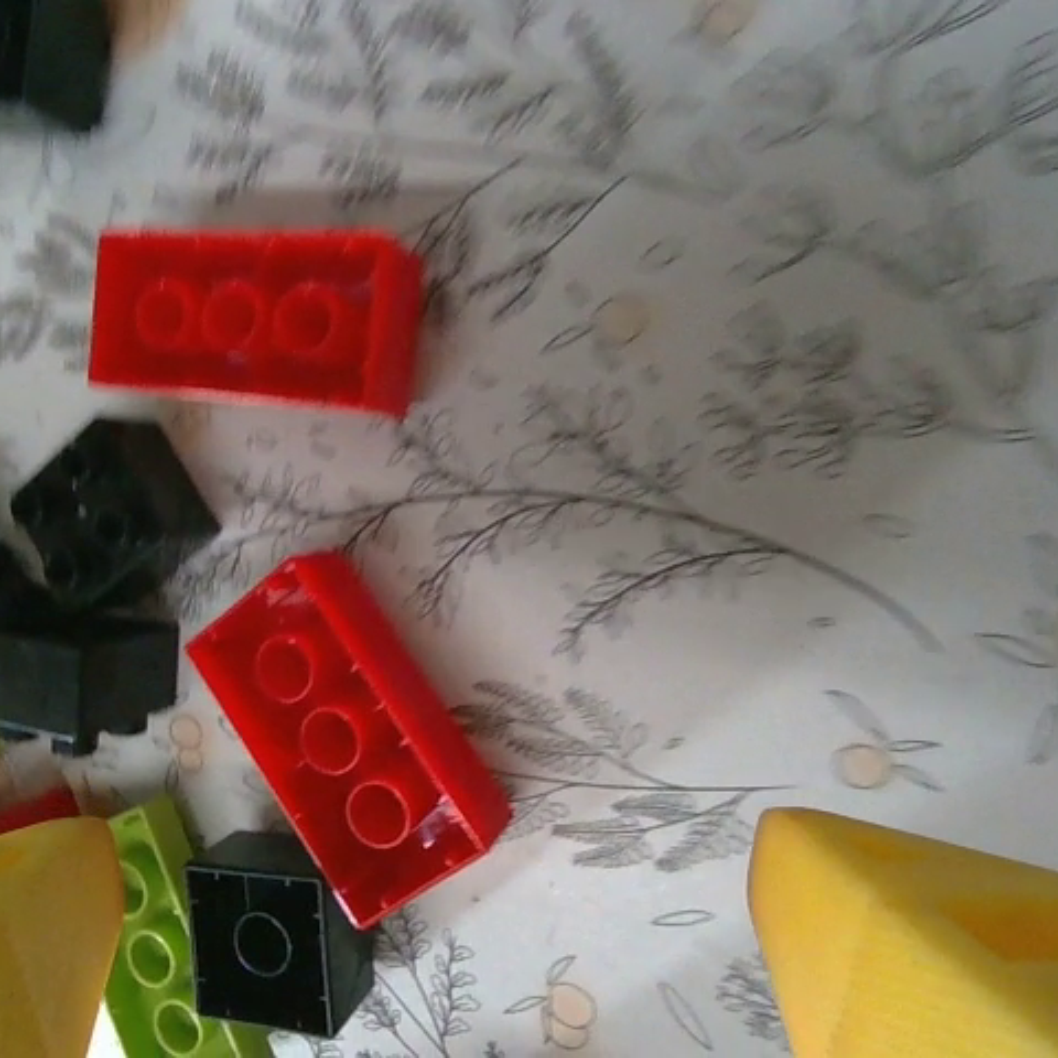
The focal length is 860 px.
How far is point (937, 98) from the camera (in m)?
0.139
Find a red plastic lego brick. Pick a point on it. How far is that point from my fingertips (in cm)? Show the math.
Where the fingertips would meet: pixel (436, 856), depth ≈ 9.3 cm
Red plastic lego brick: pixel (378, 776), depth ≈ 15.6 cm
Forward = object depth - fingertip depth = 15.6 - 9.3 = 6.3 cm
Right of the fingertips ≈ -1.0 cm
Down from the fingertips ≈ 0.9 cm
Straight-line distance = √(forward² + right² + down²) = √(6.3² + (-1.0)² + 0.9²) = 6.4 cm
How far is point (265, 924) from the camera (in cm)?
16.7
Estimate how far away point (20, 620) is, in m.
0.184
